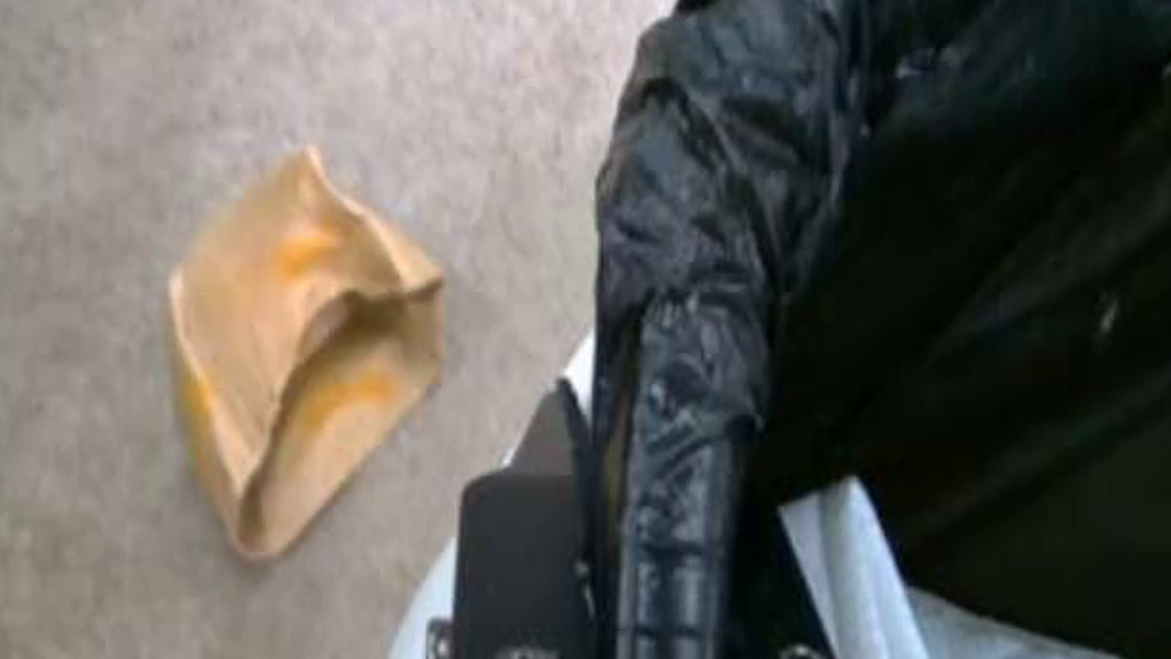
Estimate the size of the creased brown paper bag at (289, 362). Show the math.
Real span ≈ 13.3 cm
Edge pixels: (183, 262), (376, 444)
Span in pixels = sqrt((376 - 183)^2 + (444 - 262)^2) = 265 px
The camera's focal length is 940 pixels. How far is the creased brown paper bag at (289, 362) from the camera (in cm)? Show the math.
Distance from the camera = focal length * real span / span in pixels = 940 * 13.3 / 265 = 47.2 cm
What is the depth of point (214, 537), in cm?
49.9
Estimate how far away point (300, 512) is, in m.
0.51
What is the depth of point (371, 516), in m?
0.52
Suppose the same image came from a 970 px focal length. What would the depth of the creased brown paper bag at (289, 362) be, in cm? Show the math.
Distance from the camera = focal length * real span / span in pixels = 970 * 13.3 / 265 = 48.7 cm
